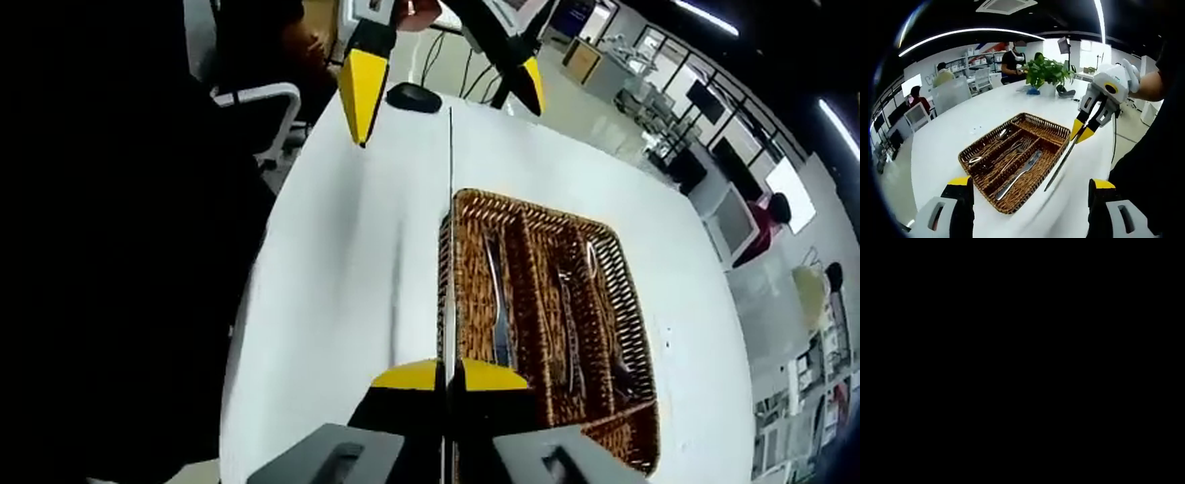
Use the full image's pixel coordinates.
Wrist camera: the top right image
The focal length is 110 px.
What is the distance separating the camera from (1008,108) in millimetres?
648

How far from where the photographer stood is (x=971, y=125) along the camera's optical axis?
0.510 metres

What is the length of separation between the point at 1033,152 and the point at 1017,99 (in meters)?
0.539

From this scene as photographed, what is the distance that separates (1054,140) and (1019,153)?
140 millimetres

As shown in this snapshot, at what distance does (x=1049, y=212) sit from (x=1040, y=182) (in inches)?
3.51

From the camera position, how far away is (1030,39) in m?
4.245

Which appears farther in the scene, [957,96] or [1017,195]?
[957,96]

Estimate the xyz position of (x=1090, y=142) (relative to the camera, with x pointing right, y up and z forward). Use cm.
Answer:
(24.2, -5.9, 38.9)

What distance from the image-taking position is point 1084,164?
311mm

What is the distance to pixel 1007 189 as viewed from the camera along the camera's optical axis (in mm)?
248

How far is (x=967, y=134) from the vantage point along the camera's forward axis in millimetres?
447

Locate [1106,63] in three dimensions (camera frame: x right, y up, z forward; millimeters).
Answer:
(133, 117, 125)

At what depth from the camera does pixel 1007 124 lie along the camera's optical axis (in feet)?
1.427

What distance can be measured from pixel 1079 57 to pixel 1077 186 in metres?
5.671

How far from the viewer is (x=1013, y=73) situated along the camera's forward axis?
1372 mm

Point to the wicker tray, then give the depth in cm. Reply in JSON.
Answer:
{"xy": [1052, 129], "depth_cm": 43.2}

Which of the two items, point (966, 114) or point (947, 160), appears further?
point (966, 114)

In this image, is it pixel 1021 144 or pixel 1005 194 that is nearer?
pixel 1005 194
